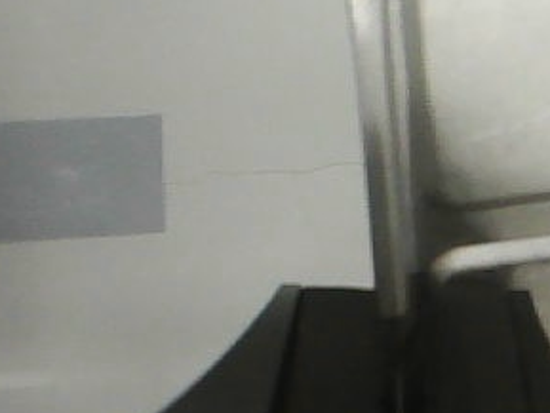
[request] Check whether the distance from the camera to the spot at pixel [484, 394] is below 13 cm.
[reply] Yes.
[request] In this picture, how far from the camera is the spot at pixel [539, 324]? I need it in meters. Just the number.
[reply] 0.107
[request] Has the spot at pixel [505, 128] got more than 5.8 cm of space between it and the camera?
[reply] Yes.
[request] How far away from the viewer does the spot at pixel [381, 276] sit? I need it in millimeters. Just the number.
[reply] 119
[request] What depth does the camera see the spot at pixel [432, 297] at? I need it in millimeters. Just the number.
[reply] 113
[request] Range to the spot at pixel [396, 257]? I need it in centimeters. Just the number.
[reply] 12.1
